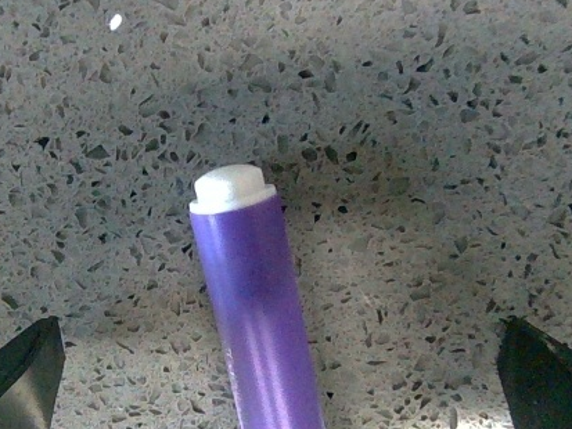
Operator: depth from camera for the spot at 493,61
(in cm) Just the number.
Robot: 9.9
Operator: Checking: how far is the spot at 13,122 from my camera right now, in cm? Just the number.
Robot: 9.6
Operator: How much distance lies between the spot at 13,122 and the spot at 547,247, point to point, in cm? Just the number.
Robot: 9.9
